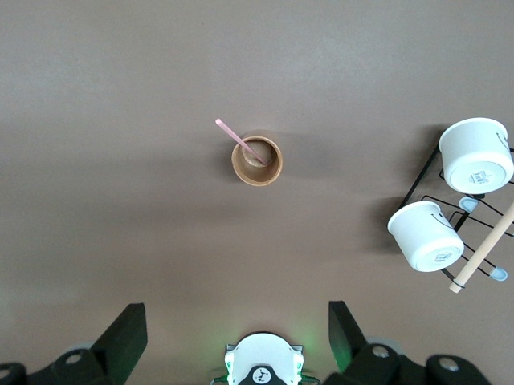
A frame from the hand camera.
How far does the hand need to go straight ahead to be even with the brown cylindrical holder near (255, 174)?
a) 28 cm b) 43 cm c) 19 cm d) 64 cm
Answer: b)
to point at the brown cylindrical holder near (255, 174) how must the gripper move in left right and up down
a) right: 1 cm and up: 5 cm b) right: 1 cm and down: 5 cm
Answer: a)
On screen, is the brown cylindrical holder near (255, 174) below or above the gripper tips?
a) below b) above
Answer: b)
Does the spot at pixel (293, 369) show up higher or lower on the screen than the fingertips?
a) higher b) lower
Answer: b)
